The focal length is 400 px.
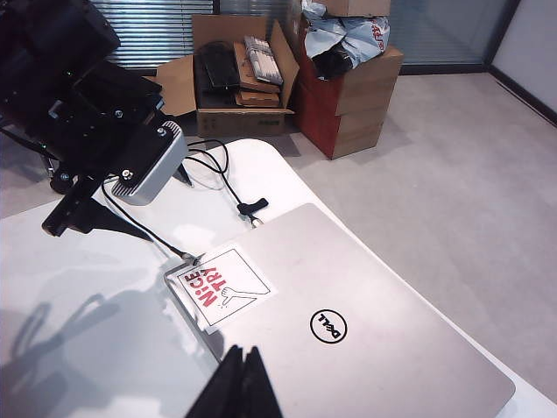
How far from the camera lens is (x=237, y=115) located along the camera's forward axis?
5.882 feet

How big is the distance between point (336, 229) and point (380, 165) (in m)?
1.398

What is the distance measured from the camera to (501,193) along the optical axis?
1.777 m

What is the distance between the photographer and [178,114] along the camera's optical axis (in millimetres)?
1798

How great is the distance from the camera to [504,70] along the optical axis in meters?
2.634

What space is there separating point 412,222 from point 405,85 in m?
1.259

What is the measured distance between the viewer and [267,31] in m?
2.238

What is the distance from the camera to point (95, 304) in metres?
0.444

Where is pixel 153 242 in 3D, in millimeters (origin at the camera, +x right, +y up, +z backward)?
(-160, -43, -515)

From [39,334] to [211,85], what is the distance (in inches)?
62.35

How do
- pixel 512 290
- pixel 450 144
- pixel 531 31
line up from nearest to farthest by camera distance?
pixel 512 290, pixel 450 144, pixel 531 31

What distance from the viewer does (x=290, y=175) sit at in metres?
0.642

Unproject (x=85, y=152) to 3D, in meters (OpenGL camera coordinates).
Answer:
(-0.170, 0.050, -0.354)

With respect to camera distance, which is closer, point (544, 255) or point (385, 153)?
point (544, 255)

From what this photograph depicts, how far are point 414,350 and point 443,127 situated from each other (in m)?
1.988

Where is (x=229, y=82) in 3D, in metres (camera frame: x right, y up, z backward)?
(-0.228, 0.581, -1.840)

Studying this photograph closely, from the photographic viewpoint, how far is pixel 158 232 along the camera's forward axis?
1.731 feet

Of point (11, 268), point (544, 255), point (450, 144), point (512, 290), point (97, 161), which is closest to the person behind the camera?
point (97, 161)

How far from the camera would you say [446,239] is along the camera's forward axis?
153.7cm

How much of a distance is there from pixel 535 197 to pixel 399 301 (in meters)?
1.669

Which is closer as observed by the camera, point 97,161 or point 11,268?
point 97,161

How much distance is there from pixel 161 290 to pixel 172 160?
0.198 m

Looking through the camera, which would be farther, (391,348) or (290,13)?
(290,13)
